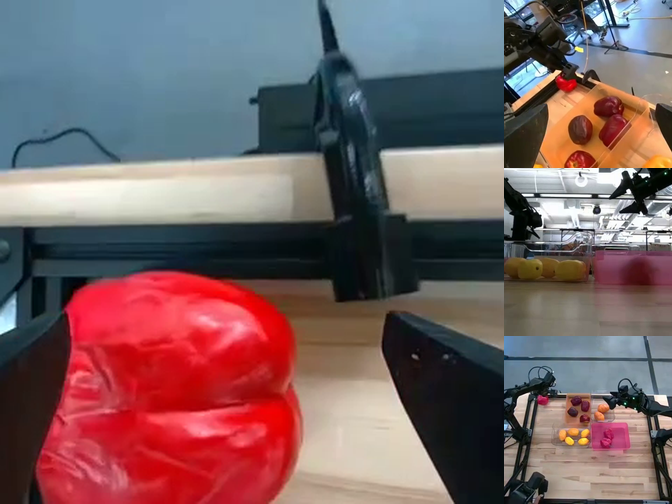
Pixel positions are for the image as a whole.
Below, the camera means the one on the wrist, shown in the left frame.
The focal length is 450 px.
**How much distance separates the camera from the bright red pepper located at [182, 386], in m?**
Looks like 0.108 m.

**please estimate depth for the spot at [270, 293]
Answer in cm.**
Roughly 16.9 cm from the viewpoint.

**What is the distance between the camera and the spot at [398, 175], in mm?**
153 mm or so.

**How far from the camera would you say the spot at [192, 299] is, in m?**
0.114 m from the camera.

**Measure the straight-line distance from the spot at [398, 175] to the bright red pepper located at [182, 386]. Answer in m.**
Straight line: 0.096 m.

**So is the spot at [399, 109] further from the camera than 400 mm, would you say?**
no

